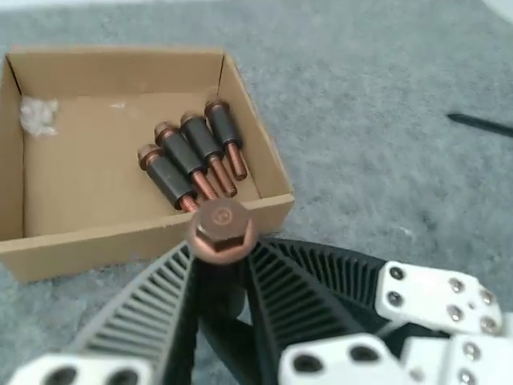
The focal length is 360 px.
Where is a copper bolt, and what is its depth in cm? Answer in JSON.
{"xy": [221, 232], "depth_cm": 10.8}
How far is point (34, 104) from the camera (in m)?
0.261
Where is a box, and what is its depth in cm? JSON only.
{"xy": [115, 83], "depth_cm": 28.0}
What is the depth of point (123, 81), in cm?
28.0
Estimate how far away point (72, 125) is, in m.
0.269
